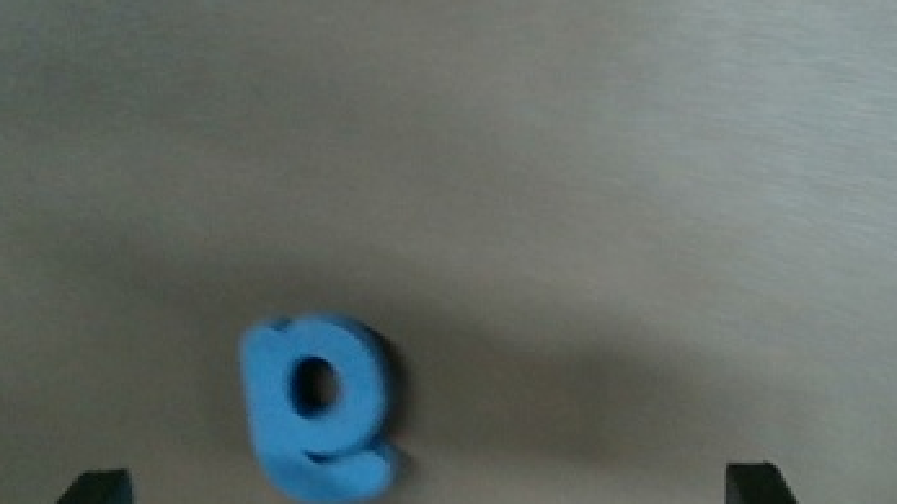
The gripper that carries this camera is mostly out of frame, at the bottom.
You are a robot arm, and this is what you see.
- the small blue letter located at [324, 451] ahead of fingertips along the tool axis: 0.5 inches
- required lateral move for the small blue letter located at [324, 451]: left
